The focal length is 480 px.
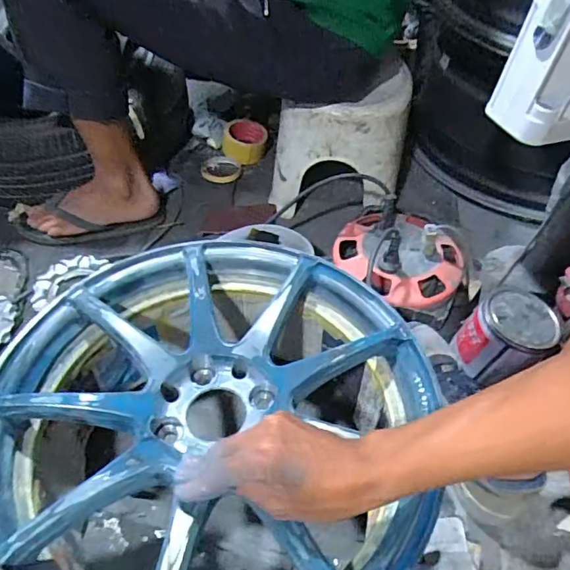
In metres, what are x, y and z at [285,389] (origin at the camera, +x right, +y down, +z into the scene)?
(0.000, 0.106, 0.485)

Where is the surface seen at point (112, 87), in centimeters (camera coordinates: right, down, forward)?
(-28.4, -32.5, 79.0)

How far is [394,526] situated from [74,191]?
0.707 metres

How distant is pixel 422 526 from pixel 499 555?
265 mm

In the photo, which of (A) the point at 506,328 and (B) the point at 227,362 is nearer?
(B) the point at 227,362

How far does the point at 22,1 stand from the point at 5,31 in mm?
48

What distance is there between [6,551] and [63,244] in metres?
0.546

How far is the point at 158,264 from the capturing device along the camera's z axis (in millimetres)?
570

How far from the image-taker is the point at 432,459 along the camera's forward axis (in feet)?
1.121

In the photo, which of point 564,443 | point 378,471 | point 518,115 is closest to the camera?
point 564,443

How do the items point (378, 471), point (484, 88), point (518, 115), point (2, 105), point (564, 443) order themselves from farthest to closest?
point (484, 88), point (2, 105), point (518, 115), point (378, 471), point (564, 443)

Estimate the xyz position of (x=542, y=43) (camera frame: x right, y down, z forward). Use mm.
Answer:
(290, -272, 538)

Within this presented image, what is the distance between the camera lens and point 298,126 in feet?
2.531

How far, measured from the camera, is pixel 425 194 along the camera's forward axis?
3.198ft

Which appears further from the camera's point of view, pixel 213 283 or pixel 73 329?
pixel 213 283

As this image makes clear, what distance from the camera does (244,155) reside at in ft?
3.147

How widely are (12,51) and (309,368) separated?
0.603 metres

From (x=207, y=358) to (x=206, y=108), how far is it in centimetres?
74.5

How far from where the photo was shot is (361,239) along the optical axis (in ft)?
2.524

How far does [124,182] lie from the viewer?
0.817 m

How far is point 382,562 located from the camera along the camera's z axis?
0.380 m

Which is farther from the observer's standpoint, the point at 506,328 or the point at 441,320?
the point at 441,320

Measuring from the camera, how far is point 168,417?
0.473 m
